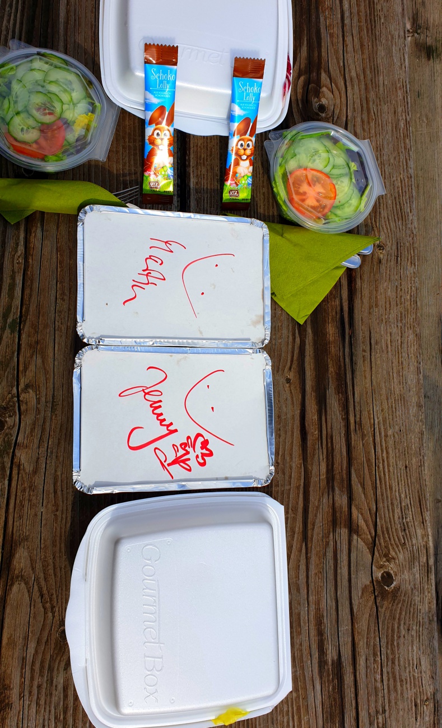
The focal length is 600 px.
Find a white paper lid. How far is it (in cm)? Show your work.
Location: (172, 278)
Edges: (77, 269), (269, 288)
Apparent size = √((269 - 77)² + (288 - 269)²) = 193 px
Physical size ≈ 20.5 cm
Distance from the camera = focal length × physical size / apparent size = 600 × 20.5 / 193 = 63.7 cm
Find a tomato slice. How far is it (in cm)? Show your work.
Location: (311, 193)
Edges: (294, 170), (326, 214)
Apparent size = √((326 - 294)² + (214 - 170)²) = 54 px
Physical size ≈ 6.0 cm
Distance from the camera = focal length × physical size / apparent size = 600 × 6.0 / 54 = 66.7 cm
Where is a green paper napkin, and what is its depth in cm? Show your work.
Location: (307, 265)
Edges: (274, 298), (348, 233)
Apparent size = √((348 - 274)² + (298 - 233)²) = 98 px
Physical size ≈ 11.4 cm
Distance from the camera = focal length × physical size / apparent size = 600 × 11.4 / 98 = 69.8 cm
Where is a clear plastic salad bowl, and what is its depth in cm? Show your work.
Location: (322, 175)
Edges: (270, 135), (368, 211)
Apparent size = √((368 - 270)² + (211 - 135)²) = 124 px
Physical size ≈ 13.9 cm
Distance from the camera = focal length × physical size / apparent size = 600 × 13.9 / 124 = 67.3 cm
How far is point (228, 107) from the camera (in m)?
0.65
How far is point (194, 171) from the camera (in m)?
0.69
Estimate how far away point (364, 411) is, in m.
0.71
